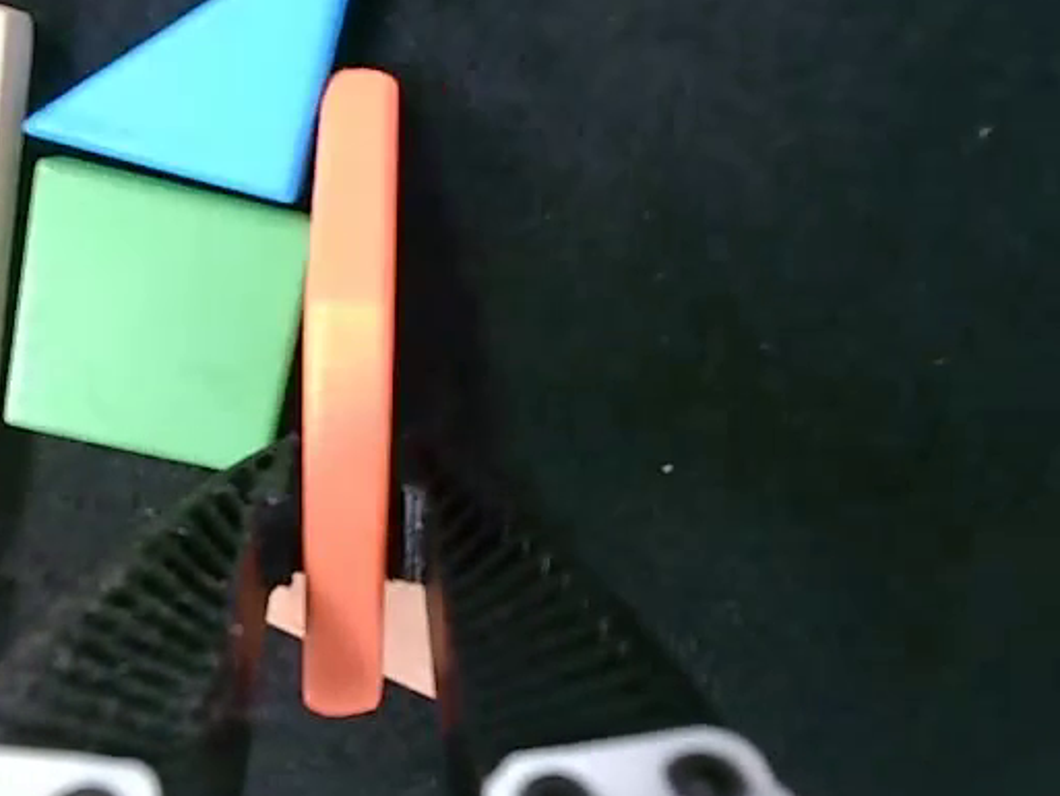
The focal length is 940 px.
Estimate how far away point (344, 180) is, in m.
0.110
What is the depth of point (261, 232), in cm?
12.3
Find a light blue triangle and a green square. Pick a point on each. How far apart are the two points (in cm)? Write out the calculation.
Light blue triangle: pixel (209, 102), depth ≈ 11.6 cm
Green square: pixel (164, 288), depth ≈ 12.4 cm
Difference across the image ≈ 2.4 cm
Depth difference = 12.4 − 11.6 = 0.8 cm
Straight-line distance = √(difference across the image² + depth difference²) = √(2.4² + 0.8²) = 2.5 cm
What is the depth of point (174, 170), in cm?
11.8
